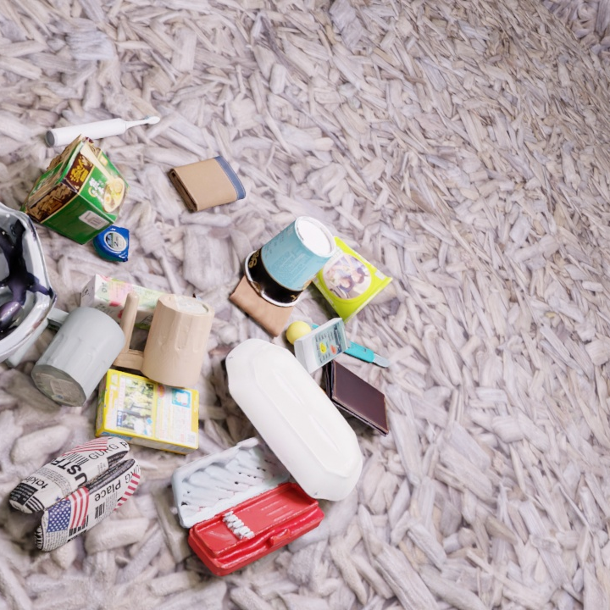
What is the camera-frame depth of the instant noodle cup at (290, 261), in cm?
123.4
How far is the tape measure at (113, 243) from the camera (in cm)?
113.8
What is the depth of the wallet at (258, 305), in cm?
126.0
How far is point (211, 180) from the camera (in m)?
1.280
